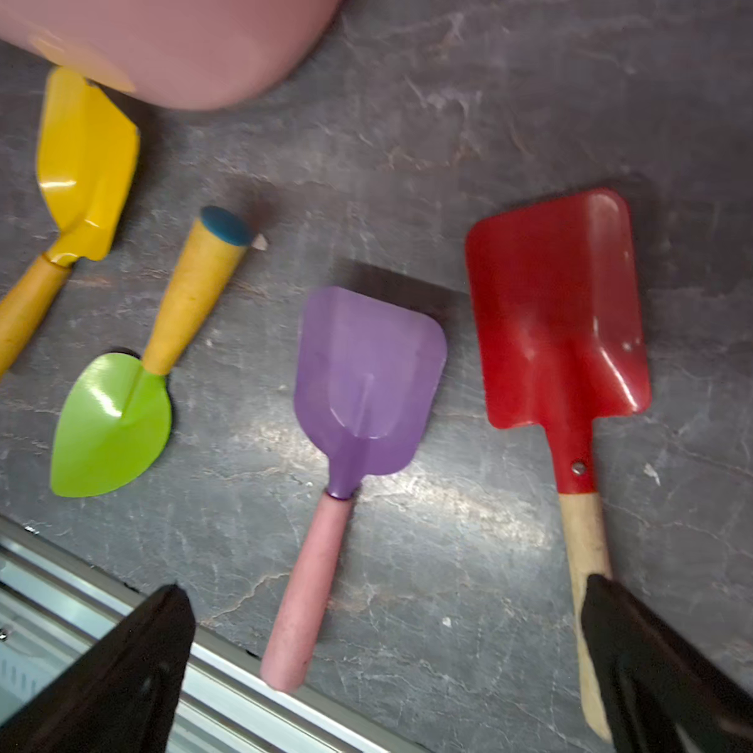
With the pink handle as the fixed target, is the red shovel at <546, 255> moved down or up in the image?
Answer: down
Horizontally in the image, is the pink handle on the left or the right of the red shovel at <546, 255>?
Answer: left
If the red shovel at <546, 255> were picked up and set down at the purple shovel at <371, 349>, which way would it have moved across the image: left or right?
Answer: left
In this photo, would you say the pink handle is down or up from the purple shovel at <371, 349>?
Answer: down
